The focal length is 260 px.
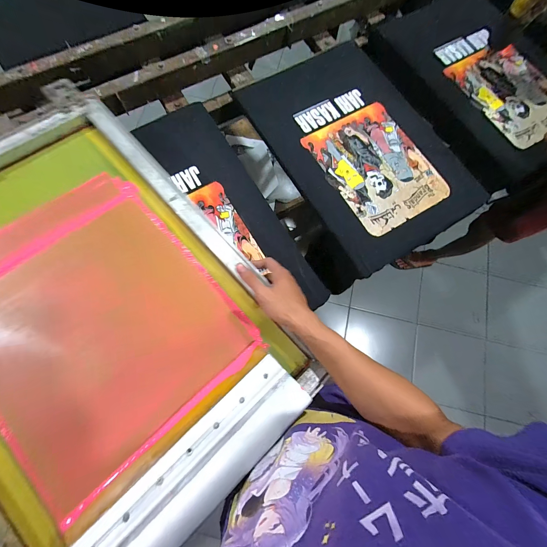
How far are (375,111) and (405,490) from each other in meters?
0.782

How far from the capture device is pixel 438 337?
1.462 meters

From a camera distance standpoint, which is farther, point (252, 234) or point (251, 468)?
point (252, 234)

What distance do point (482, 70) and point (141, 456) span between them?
1178 mm

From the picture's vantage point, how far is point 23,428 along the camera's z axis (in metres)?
0.370

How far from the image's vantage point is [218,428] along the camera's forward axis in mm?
370

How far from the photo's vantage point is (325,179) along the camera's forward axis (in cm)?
63.5

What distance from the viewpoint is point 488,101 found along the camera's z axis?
0.701 metres

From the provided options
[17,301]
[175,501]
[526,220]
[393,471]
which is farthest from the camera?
[526,220]

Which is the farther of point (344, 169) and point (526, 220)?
point (526, 220)

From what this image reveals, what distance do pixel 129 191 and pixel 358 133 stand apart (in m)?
0.559

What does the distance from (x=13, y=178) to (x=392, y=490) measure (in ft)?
2.416

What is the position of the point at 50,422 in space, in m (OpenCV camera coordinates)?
(-0.347, 0.231, 0.393)

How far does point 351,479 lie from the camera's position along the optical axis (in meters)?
0.228

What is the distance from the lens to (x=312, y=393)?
0.407 m

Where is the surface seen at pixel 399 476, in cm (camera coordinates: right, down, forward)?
(10.3, 16.7, 21.0)

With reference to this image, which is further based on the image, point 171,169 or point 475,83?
point 475,83

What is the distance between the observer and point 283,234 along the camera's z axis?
0.580 metres

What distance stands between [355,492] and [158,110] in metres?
0.858

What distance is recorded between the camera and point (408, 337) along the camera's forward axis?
152.7cm

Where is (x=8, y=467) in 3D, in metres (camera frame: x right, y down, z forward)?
(-0.371, 0.272, 0.353)

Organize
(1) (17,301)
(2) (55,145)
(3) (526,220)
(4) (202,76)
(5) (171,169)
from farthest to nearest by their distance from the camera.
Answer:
1. (3) (526,220)
2. (4) (202,76)
3. (5) (171,169)
4. (2) (55,145)
5. (1) (17,301)

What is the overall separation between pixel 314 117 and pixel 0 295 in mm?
755
